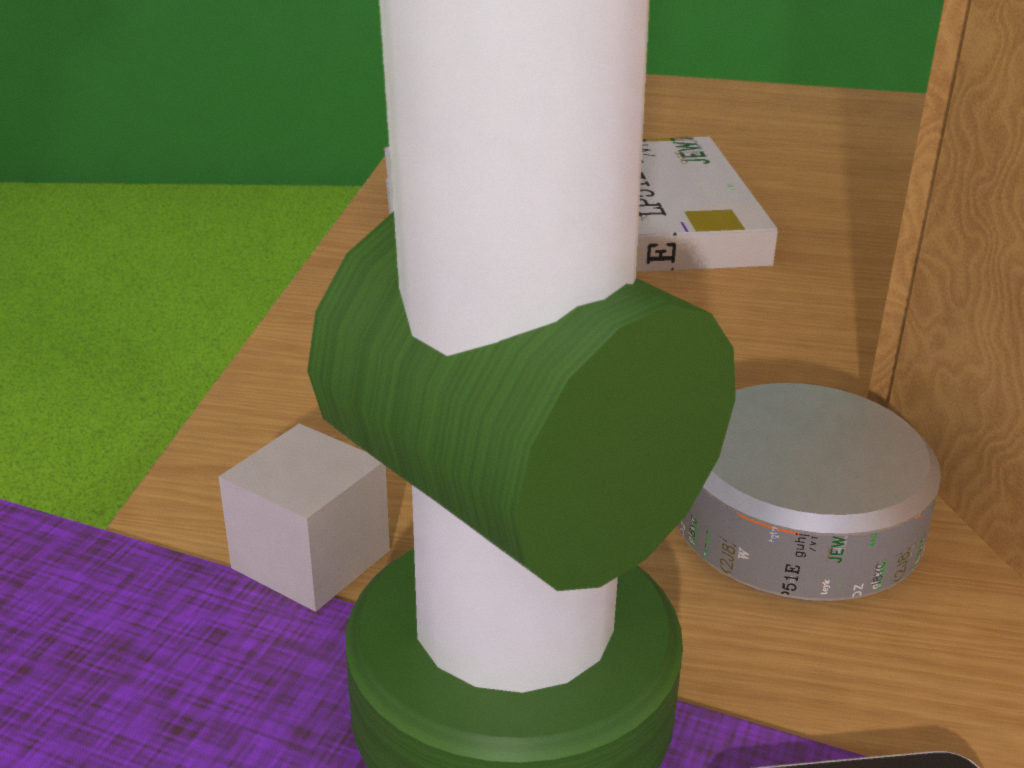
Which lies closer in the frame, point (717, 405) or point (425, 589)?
point (717, 405)

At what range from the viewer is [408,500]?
17.28 inches

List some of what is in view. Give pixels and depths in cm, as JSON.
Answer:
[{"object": "can", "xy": [815, 495], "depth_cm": 38.6}]

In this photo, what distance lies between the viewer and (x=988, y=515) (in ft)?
1.376

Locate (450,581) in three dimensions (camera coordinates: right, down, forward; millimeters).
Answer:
(-15, 48, 300)

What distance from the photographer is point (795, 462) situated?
401 mm

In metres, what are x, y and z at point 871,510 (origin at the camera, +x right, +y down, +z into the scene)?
(0.110, 0.039, 0.380)

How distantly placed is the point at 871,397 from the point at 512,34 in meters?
0.299

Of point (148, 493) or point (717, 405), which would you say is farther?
point (148, 493)

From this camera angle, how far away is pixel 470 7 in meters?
0.221

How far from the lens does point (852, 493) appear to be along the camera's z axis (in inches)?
15.25

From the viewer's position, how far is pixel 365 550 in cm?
40.0

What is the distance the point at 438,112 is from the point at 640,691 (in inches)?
6.20

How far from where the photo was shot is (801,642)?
1.248 ft

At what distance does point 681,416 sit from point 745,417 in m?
0.151

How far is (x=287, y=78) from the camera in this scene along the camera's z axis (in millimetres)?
2619

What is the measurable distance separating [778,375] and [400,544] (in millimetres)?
187

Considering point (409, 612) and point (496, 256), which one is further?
point (409, 612)
